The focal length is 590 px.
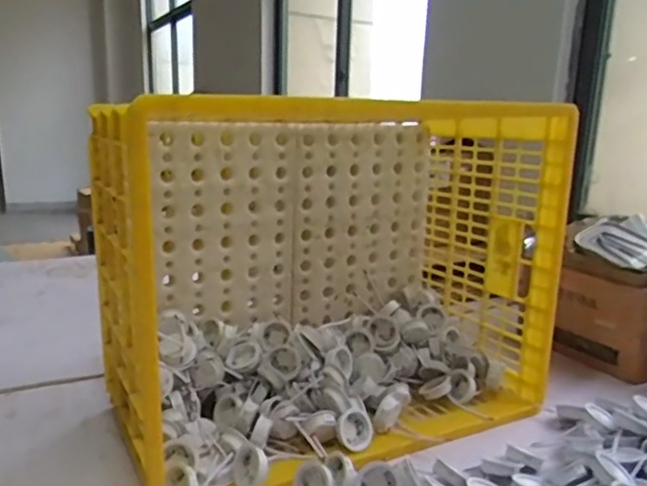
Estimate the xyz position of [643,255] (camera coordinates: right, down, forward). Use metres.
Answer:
(0.768, 0.032, 1.468)

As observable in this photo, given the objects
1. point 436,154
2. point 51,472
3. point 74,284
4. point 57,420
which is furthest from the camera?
point 74,284

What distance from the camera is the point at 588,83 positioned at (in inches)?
77.51

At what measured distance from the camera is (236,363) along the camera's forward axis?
116.7 centimetres

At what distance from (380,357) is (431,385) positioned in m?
0.123

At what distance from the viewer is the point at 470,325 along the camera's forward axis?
54.98 inches

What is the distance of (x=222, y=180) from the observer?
1.183 meters

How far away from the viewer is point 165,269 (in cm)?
117.1

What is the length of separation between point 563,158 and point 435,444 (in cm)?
59.1

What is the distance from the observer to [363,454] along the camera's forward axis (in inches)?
40.35

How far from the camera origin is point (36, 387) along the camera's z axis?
1269mm

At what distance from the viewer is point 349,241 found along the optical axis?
1.383 metres

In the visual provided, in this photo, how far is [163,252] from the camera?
1.163m

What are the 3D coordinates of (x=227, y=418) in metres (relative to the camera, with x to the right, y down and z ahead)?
(-0.179, 0.326, 1.080)

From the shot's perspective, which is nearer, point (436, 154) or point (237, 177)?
point (237, 177)

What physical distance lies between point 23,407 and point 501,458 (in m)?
0.942

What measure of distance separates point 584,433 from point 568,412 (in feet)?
0.219

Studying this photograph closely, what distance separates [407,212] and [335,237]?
0.692 ft

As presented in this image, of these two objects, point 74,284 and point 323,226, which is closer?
point 323,226

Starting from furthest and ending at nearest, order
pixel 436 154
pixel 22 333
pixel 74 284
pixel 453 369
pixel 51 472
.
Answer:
pixel 74 284, pixel 22 333, pixel 436 154, pixel 453 369, pixel 51 472

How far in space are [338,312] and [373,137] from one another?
0.412m

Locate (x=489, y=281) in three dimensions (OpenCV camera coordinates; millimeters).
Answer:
(371, 86, 1346)

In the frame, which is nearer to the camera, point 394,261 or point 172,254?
point 172,254
